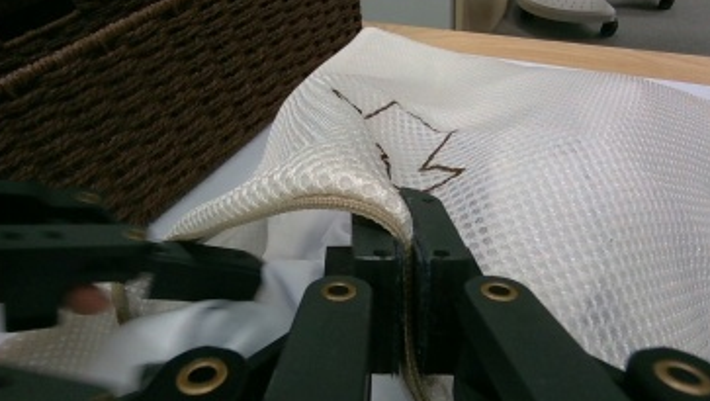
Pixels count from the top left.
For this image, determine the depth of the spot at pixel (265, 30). 324 mm
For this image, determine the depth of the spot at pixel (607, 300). 124 mm
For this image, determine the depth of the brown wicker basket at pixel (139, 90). 257 mm
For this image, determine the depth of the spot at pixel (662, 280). 145 mm
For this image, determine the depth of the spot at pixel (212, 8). 279 mm
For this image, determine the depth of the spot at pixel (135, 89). 254 mm
